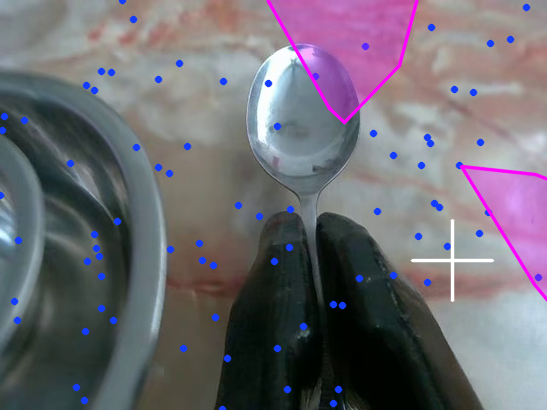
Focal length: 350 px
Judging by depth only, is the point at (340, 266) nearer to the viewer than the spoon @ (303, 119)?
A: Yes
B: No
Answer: A
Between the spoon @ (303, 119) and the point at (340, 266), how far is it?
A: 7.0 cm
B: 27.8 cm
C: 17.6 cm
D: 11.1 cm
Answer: A
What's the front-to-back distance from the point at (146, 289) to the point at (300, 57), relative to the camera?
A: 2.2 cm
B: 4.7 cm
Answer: B
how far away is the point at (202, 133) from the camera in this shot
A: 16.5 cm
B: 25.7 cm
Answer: A
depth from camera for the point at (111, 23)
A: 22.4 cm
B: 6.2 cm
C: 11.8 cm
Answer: A
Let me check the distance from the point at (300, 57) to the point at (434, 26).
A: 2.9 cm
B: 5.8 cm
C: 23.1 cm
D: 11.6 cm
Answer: D
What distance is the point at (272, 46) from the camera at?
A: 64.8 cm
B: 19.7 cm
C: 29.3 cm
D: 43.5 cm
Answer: B
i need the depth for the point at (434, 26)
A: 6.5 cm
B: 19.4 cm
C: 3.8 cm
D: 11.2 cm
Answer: B
